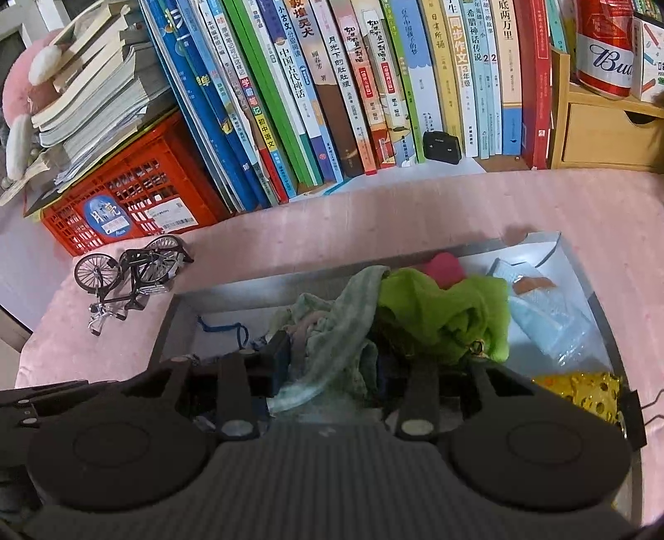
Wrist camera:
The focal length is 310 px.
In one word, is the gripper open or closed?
Open

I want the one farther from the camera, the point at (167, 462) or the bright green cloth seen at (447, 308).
bright green cloth seen at (447, 308)

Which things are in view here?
Books, a red basket, a model bicycle, a red can, a wooden drawer unit, and a tray with cloths, a light blue packet and a shiny gold item are in view.

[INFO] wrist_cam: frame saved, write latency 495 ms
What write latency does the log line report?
495 ms

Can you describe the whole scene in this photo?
A dark gripper reaches over a grey-white tray holding crumpled cloths, a light blue packet and a shiny gold item, on a table with a pale pink cover. Behind the tray stands a row of upright books, with a red plastic basket of papers and books to the left and a small wooden drawer unit with a red can on it to the right. A small model bicycle lies on the table to the left of the tray.

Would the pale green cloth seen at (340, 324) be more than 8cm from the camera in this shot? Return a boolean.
True

